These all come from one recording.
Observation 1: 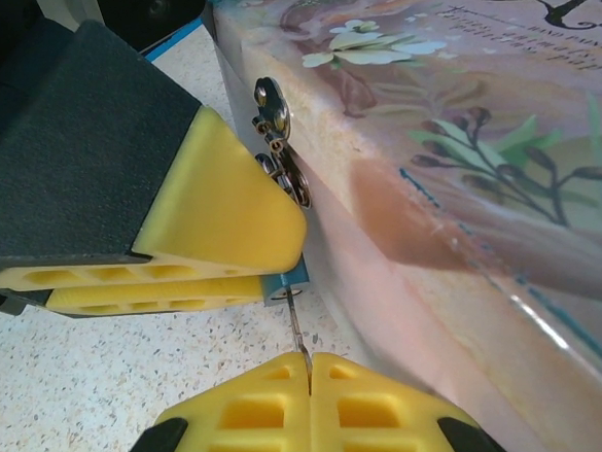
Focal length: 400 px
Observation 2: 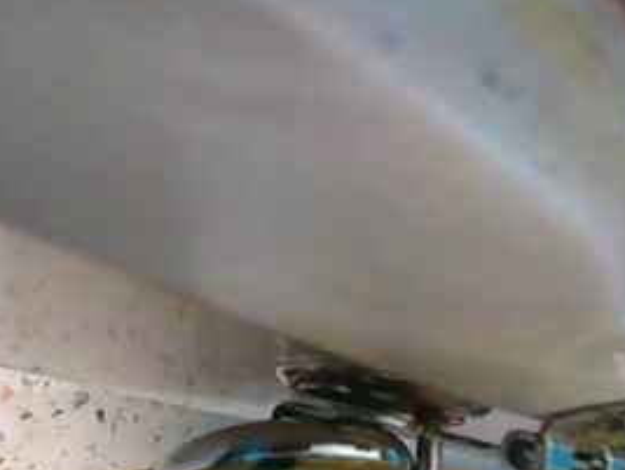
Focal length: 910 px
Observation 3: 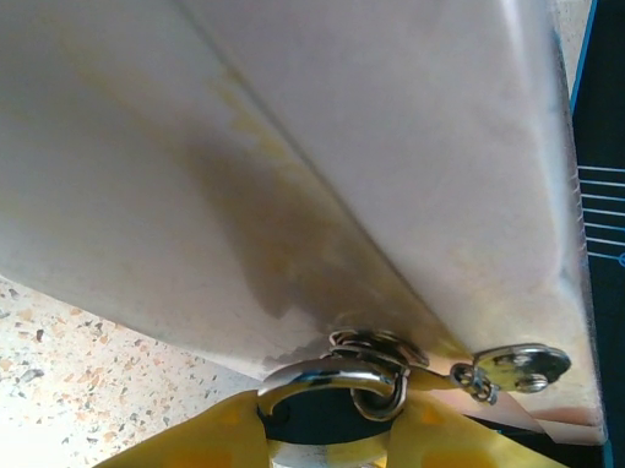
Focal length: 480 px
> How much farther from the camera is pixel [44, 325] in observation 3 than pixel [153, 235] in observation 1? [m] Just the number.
0.068
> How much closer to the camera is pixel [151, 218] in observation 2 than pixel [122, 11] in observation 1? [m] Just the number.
0.068
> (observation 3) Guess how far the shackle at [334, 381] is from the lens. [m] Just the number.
0.075
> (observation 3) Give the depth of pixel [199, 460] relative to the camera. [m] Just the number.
0.069
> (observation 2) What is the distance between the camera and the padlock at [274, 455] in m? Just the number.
0.078
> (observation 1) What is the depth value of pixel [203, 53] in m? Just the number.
0.517
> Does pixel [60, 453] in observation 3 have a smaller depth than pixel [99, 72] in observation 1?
No
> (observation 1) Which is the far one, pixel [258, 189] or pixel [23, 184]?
pixel [258, 189]
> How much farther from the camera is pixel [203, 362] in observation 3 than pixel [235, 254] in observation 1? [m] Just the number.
0.106
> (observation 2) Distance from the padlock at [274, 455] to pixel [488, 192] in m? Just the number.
0.032
